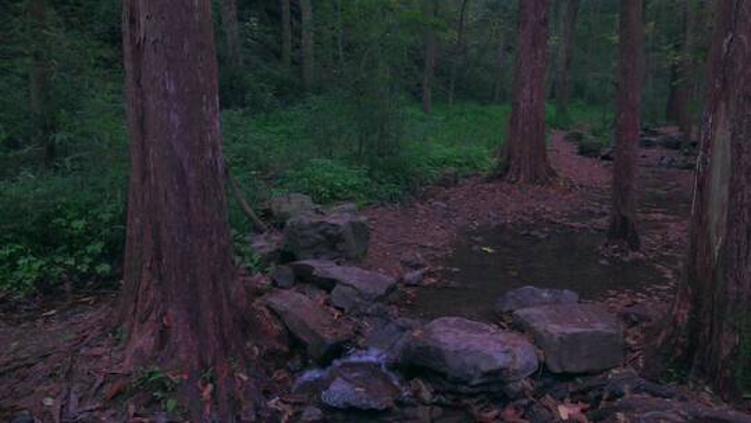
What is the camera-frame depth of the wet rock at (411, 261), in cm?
912.5
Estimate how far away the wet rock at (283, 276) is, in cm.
750.4
